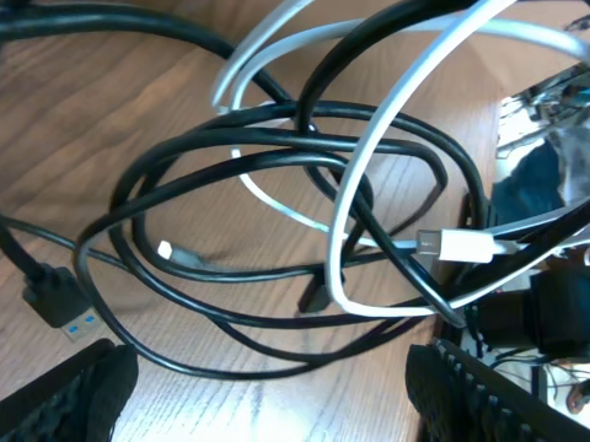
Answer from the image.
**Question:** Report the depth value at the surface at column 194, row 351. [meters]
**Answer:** 0.280 meters

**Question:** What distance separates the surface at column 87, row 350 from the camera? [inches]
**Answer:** 3.2 inches

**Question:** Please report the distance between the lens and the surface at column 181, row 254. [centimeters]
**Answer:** 29.1 centimeters

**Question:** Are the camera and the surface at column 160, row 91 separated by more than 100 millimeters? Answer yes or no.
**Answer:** yes

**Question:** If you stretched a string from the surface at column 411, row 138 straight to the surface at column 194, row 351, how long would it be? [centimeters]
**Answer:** 40.6 centimeters

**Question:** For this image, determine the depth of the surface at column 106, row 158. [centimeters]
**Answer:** 27.4 centimeters

